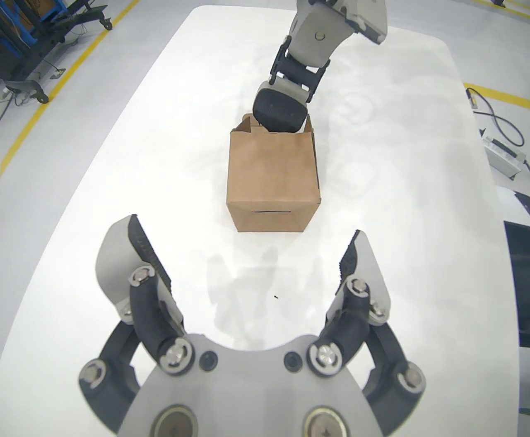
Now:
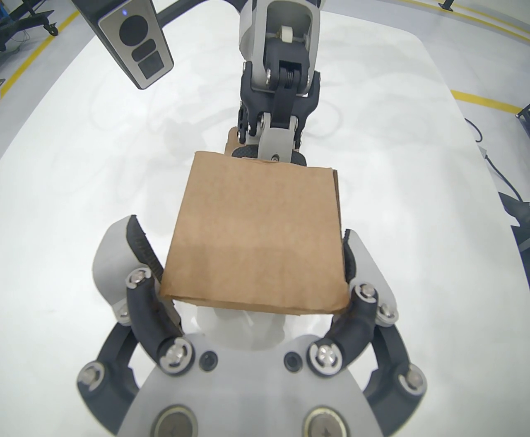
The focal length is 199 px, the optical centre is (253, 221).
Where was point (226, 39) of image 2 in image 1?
[272, 47]
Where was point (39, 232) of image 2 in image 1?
[142, 184]
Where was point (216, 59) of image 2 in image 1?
[264, 65]
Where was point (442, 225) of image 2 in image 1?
[434, 202]
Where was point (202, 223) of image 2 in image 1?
[260, 171]
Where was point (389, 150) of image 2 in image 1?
[398, 141]
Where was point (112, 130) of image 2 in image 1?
[188, 119]
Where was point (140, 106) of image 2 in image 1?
[207, 102]
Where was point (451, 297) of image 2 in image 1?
[431, 253]
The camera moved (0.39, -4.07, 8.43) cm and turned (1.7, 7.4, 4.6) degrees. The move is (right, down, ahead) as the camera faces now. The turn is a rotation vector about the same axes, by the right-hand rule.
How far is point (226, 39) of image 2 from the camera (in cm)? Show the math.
Same point in image 1: (272, 47)
Lens distortion: too large to triangulate
Depth ≈ 30.1 cm
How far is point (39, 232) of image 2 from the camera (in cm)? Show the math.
Same point in image 1: (142, 184)
Lens distortion: too large to triangulate
Depth ≈ 16.9 cm
